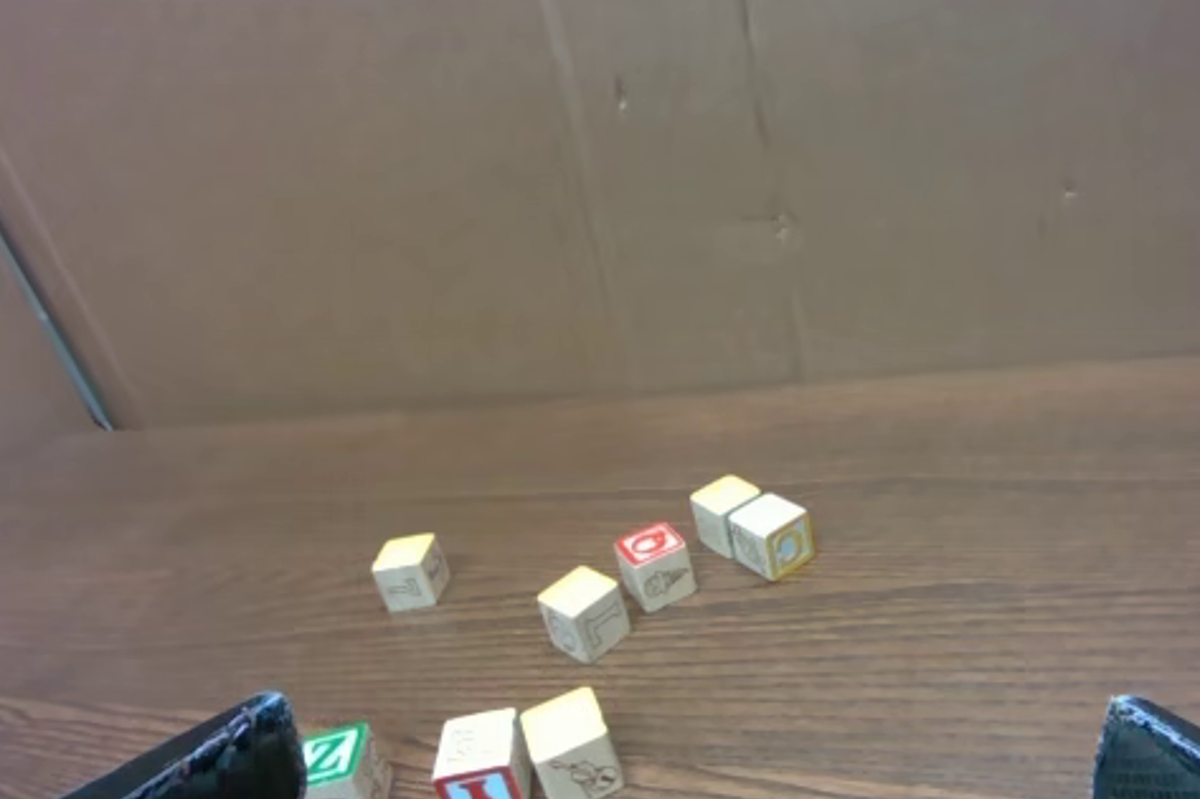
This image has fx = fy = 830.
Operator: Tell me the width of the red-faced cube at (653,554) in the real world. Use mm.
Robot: 34 millimeters wide.
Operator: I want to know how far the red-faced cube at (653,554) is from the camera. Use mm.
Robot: About 415 millimeters.
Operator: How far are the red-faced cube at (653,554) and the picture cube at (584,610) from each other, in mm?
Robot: 48 millimeters
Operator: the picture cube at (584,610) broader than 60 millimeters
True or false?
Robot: false
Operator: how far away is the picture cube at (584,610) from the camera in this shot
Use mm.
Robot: Roughly 387 millimeters from the viewpoint.
